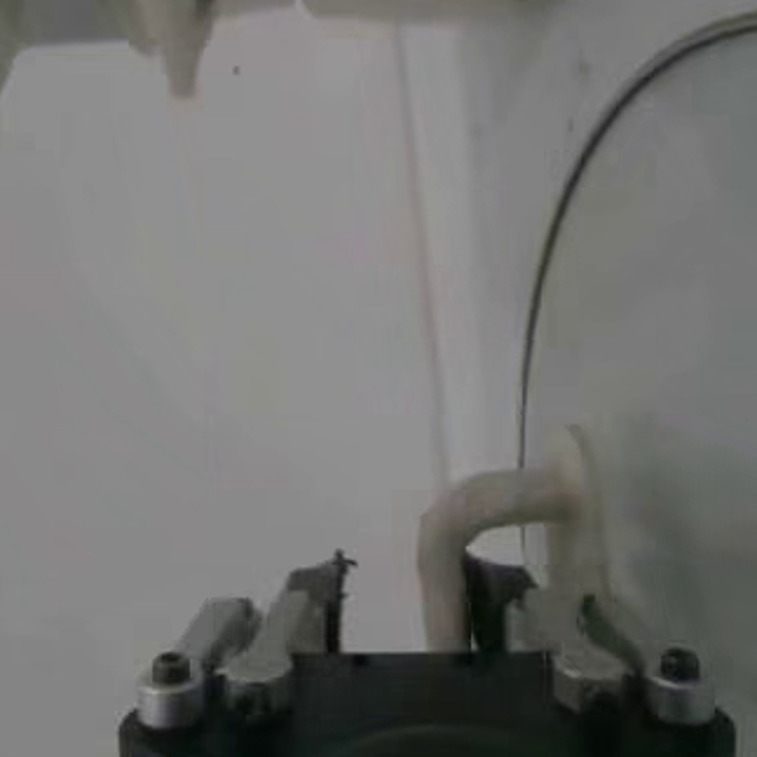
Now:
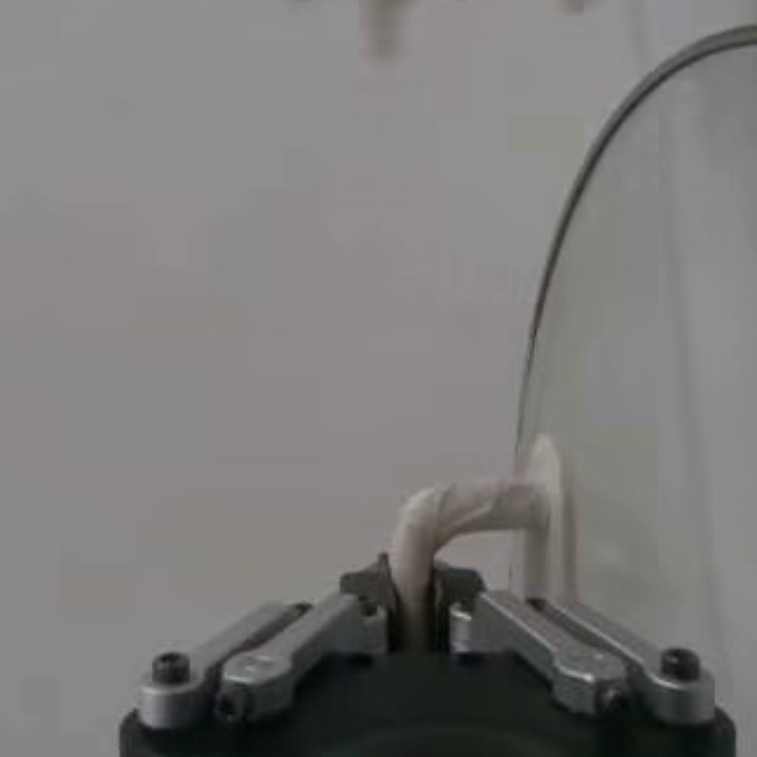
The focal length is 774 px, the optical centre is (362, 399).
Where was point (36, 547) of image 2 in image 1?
out of view
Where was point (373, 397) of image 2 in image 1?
[105, 480]
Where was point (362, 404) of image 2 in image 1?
[92, 487]
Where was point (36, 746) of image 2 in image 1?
out of view
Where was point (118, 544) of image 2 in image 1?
out of view
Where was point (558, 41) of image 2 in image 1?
[302, 127]
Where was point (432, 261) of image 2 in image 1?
[172, 339]
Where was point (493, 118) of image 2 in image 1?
[237, 198]
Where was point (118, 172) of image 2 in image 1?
out of view
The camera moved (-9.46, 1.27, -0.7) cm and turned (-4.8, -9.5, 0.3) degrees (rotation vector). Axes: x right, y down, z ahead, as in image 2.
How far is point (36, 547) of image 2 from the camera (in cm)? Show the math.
Match in image 1: out of view, so can't triangulate
Depth ≈ 57.3 cm
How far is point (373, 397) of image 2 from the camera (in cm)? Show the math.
Match in image 1: (105, 480)
Lens distortion: small
Without the rotation = (105, 480) rotated by (4.8, 9.5, -0.3) degrees = (242, 414)
Disparity in x = 242 − 373 = -131 px
Pixels from centre = 242 − 362 = -120 px
Depth = (focal length × move right − pixels from centre × move ahead) / disparity = (774 × (-9.46) − (-120) × (-0.7)) / (-131) = (-7322.04 − 84) / (-131) = -7406.04 / (-131) = 56.5 cm
